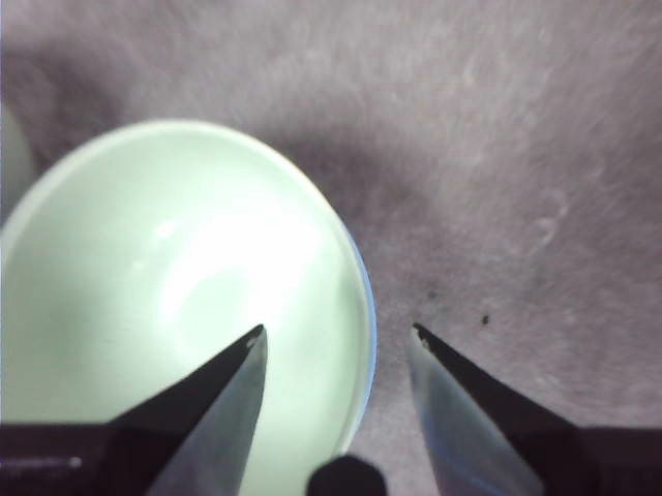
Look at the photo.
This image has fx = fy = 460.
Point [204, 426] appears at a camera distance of 83 mm.
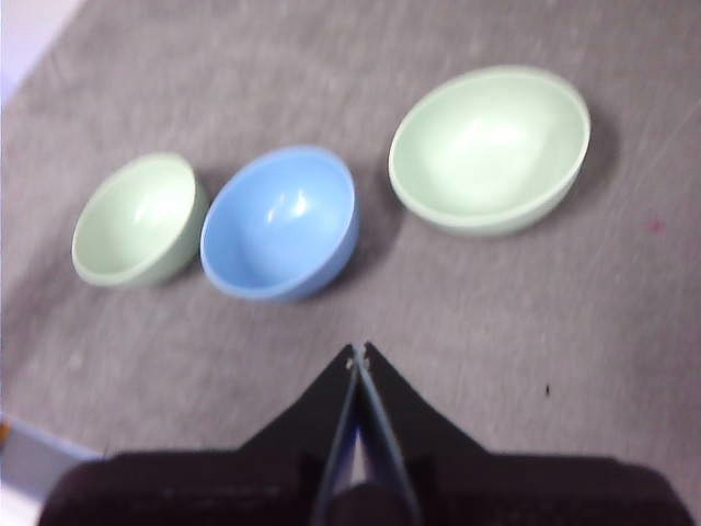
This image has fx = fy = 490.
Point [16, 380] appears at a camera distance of 488 mm.
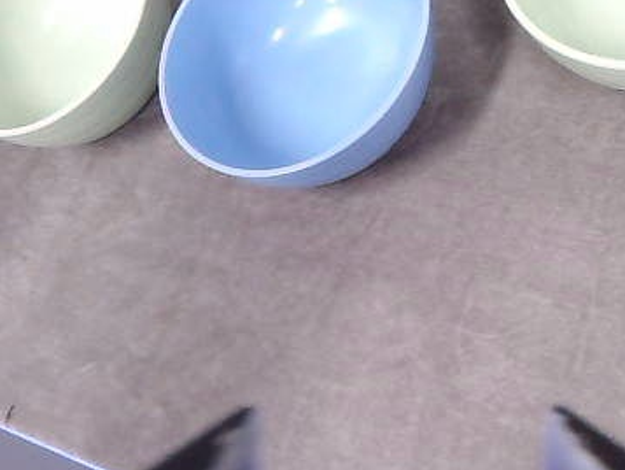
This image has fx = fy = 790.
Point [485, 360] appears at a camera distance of 327 mm.
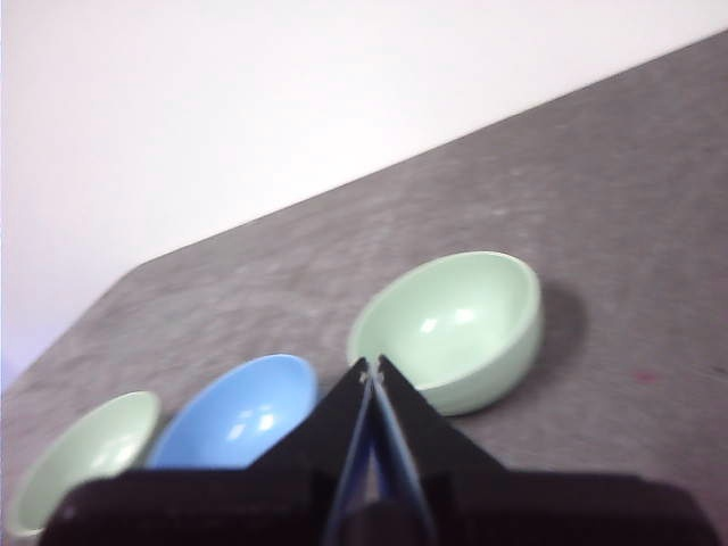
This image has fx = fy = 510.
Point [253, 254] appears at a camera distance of 802 mm.
